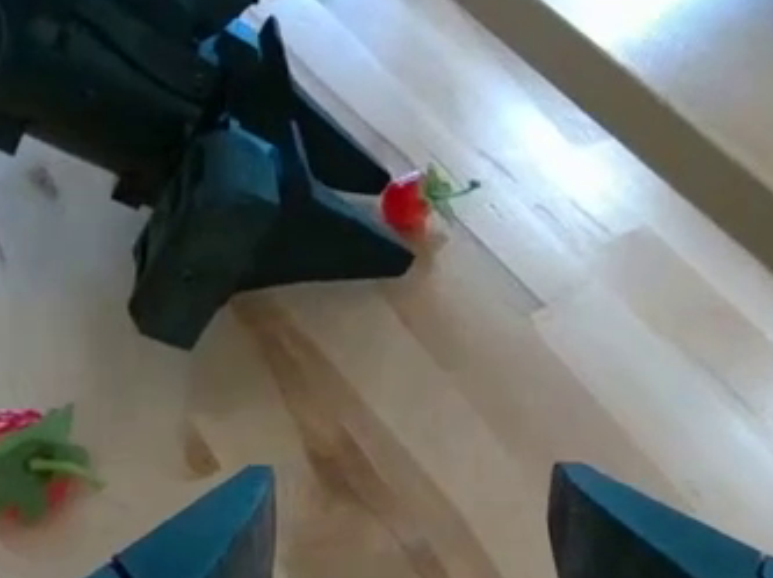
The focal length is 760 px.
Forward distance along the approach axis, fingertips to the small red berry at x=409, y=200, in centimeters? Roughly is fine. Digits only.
22
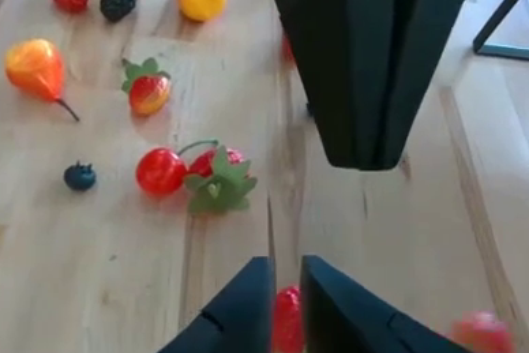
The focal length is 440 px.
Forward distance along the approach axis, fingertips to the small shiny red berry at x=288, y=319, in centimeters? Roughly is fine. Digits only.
8
